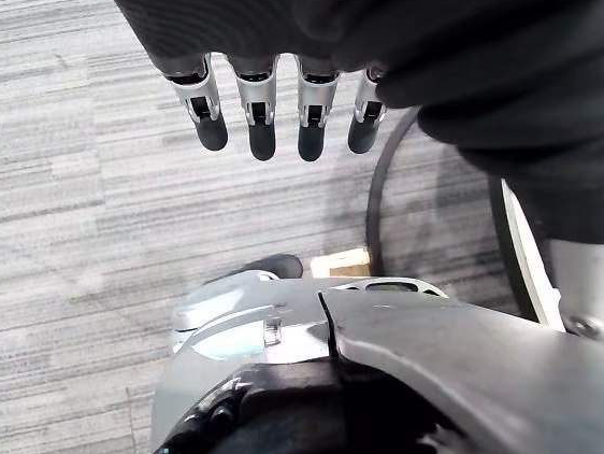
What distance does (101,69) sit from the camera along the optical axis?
2.051 ft

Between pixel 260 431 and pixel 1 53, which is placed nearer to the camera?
pixel 260 431

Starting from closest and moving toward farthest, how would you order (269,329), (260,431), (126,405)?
(260,431)
(269,329)
(126,405)

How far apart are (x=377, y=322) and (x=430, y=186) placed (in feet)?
1.837

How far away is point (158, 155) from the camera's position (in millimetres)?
603

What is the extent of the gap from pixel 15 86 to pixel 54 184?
0.212 meters

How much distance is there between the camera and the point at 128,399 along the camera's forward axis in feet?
1.752

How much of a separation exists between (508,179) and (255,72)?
0.094 m

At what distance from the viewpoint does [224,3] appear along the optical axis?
0.221ft

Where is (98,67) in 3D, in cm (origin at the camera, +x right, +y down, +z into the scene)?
(-39.0, -30.5, 62.5)

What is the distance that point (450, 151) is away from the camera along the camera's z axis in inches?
25.05

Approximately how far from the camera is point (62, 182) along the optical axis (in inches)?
23.02

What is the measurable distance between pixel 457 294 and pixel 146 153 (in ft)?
2.050

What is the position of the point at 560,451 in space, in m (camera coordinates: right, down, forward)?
(0.048, 0.042, 0.060)

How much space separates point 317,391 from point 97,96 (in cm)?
71.2

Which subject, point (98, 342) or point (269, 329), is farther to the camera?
point (98, 342)

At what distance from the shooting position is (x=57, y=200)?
57.9cm

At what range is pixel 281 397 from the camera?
0.330ft

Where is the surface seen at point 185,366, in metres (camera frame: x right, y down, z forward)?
(-0.060, 0.071, 0.164)

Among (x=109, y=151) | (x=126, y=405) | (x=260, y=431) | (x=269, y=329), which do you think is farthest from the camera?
(x=109, y=151)

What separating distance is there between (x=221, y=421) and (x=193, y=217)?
523 millimetres

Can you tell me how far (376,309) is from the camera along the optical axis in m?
0.133

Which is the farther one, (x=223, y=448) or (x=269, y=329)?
(x=269, y=329)
